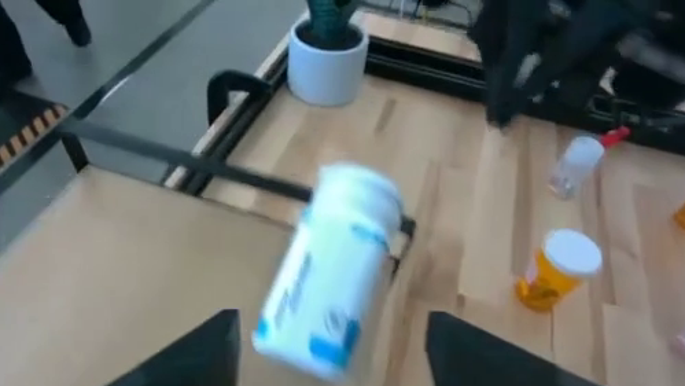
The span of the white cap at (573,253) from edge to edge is 4.4 cm.
